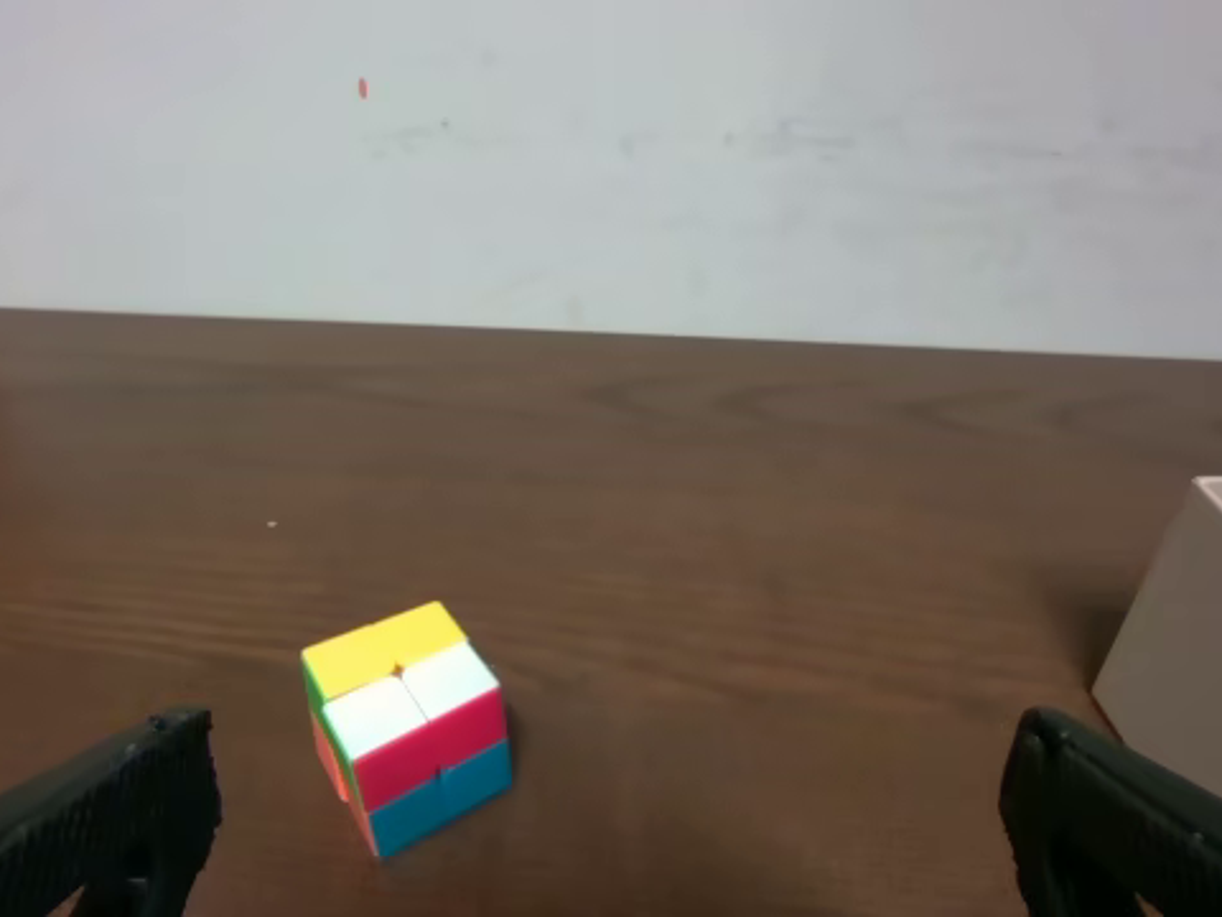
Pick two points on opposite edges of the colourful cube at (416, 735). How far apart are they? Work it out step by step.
Physical span ≈ 6.8 cm
Edges: (362, 627), (456, 816)
Span in the image = √((456 - 362)² + (816 - 627)²) = 211 px
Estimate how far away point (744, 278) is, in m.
0.579
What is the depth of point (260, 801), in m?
0.276
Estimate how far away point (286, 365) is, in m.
0.558
